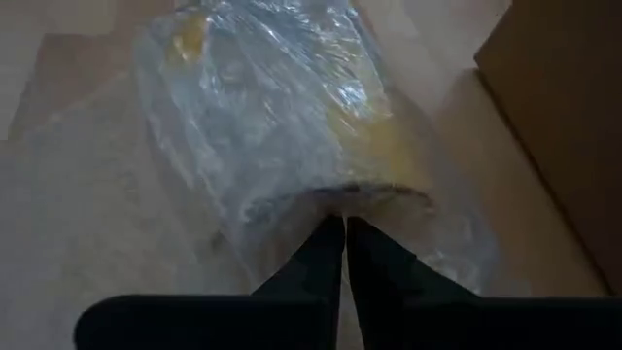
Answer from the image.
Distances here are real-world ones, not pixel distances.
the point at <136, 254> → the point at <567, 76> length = 26.2 cm
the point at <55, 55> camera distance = 22.3 cm
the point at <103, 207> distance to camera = 16.6 cm
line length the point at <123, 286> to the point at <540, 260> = 23.0 cm
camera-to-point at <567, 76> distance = 18.7 cm
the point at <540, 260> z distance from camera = 18.7 cm
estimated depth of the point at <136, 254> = 15.6 cm
